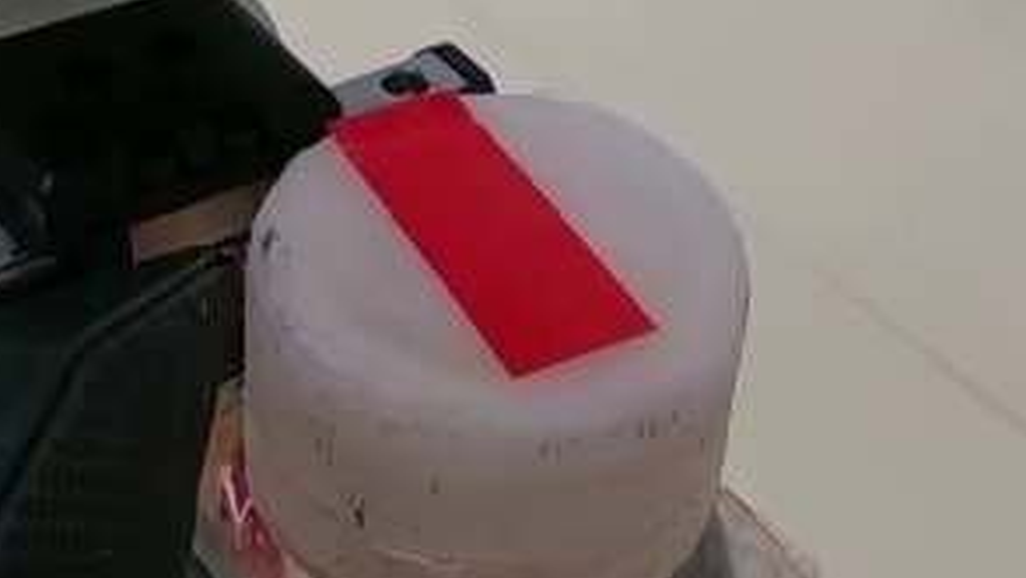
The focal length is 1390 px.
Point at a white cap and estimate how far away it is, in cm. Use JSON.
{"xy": [474, 506], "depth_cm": 10.3}
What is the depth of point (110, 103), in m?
0.155
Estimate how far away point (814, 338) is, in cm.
38.4
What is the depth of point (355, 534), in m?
0.108
